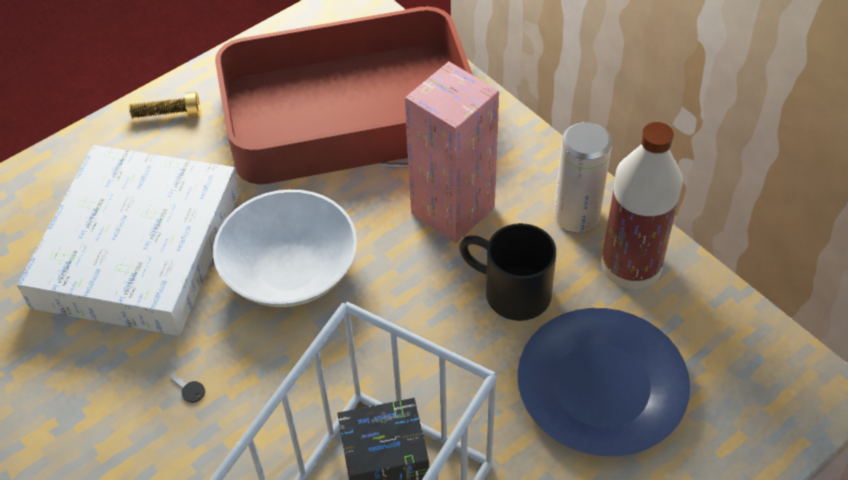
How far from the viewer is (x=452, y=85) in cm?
117.7

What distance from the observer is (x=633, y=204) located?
3.735 feet

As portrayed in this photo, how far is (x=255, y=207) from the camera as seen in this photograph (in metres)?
1.283

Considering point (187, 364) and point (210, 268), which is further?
point (210, 268)

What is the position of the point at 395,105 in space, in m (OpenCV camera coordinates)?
(-0.036, -0.169, 1.423)

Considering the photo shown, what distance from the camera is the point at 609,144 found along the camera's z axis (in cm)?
120.0

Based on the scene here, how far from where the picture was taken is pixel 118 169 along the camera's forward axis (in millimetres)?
1311

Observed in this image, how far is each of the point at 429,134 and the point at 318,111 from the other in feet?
0.921

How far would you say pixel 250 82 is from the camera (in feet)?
4.772

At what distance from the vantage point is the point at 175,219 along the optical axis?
4.144ft

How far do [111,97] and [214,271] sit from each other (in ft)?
4.920

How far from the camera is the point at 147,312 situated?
1.197m

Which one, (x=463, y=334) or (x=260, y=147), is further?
(x=260, y=147)

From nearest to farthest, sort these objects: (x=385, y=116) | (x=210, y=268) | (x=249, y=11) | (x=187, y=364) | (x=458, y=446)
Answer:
1. (x=458, y=446)
2. (x=187, y=364)
3. (x=210, y=268)
4. (x=385, y=116)
5. (x=249, y=11)

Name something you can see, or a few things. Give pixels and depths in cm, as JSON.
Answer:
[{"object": "bowl", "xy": [285, 247], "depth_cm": 128.8}, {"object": "key", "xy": [190, 389], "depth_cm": 117.9}]

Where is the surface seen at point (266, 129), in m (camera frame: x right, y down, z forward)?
(-0.195, -0.137, 1.403)

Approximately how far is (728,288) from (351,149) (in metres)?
0.460

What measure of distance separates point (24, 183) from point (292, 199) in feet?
1.115
